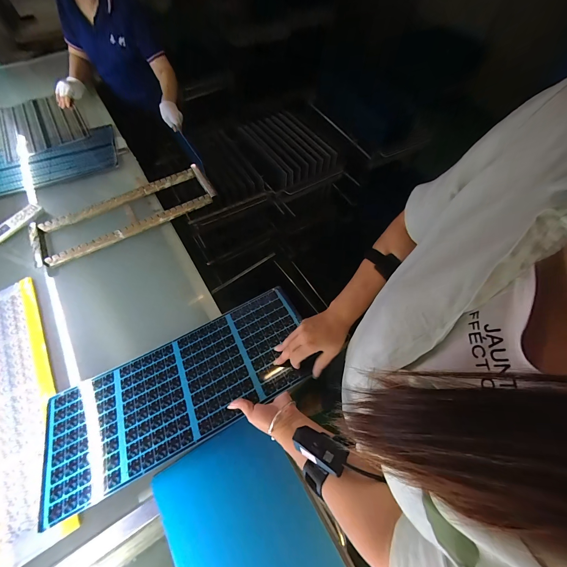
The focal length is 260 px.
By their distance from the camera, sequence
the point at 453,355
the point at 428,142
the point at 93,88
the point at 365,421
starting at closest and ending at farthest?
1. the point at 453,355
2. the point at 365,421
3. the point at 93,88
4. the point at 428,142

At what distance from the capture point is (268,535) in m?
0.490

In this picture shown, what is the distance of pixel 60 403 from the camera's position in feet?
1.850

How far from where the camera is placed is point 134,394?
0.558 meters

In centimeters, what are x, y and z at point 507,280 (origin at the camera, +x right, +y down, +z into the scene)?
(15.3, -0.2, 17.9)

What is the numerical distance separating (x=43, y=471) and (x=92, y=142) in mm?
1056

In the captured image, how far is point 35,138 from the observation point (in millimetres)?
1028

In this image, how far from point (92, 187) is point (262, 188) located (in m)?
0.680

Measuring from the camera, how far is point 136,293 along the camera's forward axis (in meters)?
0.810

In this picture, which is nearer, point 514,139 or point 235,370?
point 514,139

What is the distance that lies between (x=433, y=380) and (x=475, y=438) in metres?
0.046

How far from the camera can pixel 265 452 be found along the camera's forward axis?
55.2cm

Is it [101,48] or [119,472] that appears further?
[101,48]

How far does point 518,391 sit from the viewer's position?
0.501ft

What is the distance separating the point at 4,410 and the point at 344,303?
29.44 inches

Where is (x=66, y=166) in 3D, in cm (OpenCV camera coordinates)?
(-81.1, -43.9, 98.1)

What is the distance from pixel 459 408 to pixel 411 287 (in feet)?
0.394

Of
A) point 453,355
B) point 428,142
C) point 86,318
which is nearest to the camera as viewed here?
point 453,355

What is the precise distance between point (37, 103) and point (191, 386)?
147.1 cm

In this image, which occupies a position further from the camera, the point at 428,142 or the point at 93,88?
the point at 428,142

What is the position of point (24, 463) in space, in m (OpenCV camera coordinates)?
(-0.507, 0.352, 0.514)

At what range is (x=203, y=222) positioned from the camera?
1.187 m

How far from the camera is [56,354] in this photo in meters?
0.641
